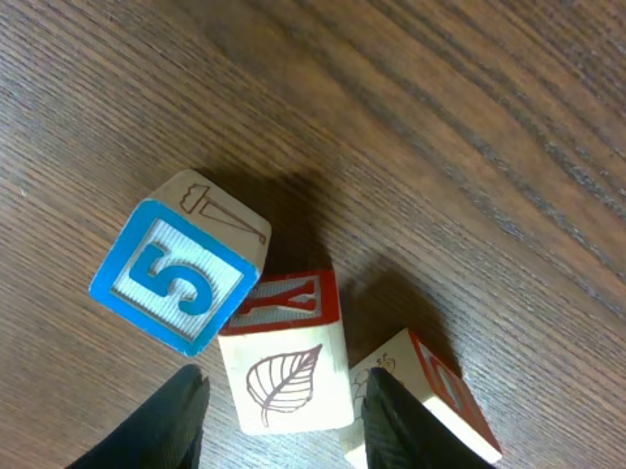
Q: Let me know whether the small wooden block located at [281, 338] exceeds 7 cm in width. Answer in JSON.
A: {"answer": false}
